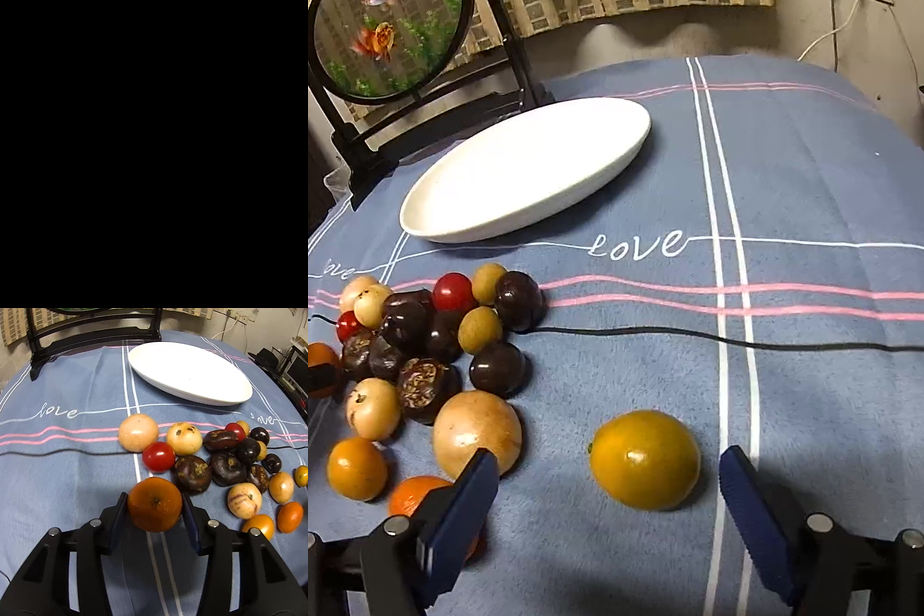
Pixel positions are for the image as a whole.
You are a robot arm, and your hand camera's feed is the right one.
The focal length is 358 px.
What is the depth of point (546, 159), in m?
0.32
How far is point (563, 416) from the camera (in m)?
0.17
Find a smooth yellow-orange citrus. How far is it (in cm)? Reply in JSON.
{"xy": [643, 459], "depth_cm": 11.8}
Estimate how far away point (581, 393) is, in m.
0.17
